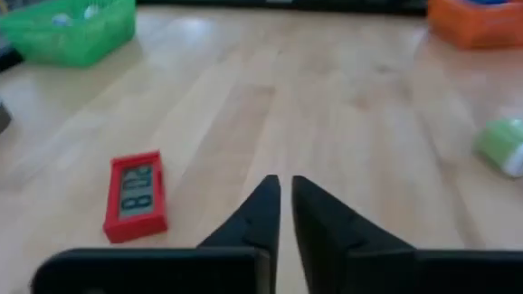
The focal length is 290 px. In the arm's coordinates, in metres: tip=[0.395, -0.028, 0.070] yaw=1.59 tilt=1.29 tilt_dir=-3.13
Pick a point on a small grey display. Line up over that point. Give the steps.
Small grey display: at (135, 197)
Where the gripper would land: (275, 285)
Error right in the picture ~ -0.087 m
Error up in the picture ~ 0.049 m
Picture right, in the arm's axes = (cos(yaw), sin(yaw)) = (cos(1.59), sin(1.59)) = (-0.019, 1.000)
Picture up, in the arm's axes = (-sin(yaw), cos(yaw)) = (-1.000, -0.019)
Move = error right * picture right + error up * picture up = -0.087 * (-0.019, 1.000) + 0.049 * (-1.000, -0.019) = (-0.047, -0.088) m
Goal = tip + move = (0.395, -0.028) + (-0.047, -0.088) = (0.348, -0.116) m
Length of the move = sqrt((-0.047)**2 + (-0.088)**2) = 0.100 m
Lined up before moving (within 0.02 m)? 0.100 >= 0.02, so no
